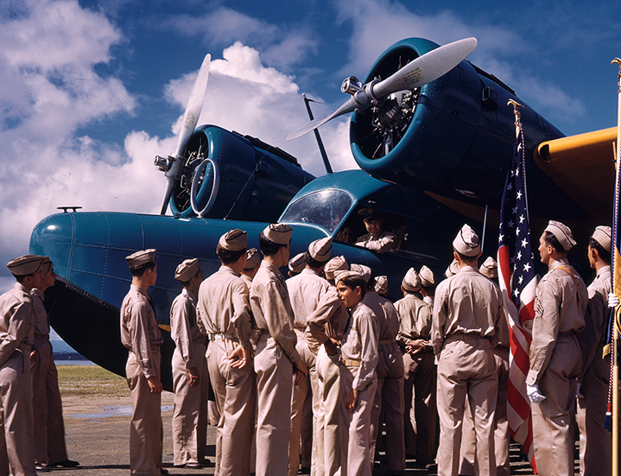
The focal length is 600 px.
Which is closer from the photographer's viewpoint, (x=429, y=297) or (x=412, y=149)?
(x=429, y=297)

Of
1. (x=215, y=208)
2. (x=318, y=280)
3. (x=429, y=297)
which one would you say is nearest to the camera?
(x=318, y=280)

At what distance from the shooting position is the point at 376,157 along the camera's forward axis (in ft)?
32.7

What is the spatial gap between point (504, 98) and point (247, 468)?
285 inches

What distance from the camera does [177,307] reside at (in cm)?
619

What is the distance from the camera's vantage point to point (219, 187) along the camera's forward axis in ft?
36.6

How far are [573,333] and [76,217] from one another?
6.33 meters

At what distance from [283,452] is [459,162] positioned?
6041 mm

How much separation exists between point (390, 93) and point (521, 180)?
119 inches

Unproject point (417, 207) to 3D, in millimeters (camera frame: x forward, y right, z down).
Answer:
(10268, 1852, -524)

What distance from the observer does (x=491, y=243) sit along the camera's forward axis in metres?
10.6

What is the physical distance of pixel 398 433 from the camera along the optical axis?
5752 mm

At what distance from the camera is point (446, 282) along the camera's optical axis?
4.66 meters

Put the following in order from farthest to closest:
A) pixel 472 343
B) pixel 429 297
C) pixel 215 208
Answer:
pixel 215 208 → pixel 429 297 → pixel 472 343

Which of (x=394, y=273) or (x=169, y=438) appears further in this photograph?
(x=394, y=273)

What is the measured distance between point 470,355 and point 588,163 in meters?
5.75

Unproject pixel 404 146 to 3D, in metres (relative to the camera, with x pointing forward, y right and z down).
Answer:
(8.95, 1.42, -1.38)

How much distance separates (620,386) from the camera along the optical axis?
424cm

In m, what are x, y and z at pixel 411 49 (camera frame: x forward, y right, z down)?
(9.33, 1.58, -2.95)

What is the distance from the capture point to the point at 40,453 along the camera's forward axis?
19.1 ft

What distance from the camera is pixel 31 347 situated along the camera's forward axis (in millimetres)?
5325

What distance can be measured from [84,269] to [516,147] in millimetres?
5682

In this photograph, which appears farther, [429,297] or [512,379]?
[429,297]
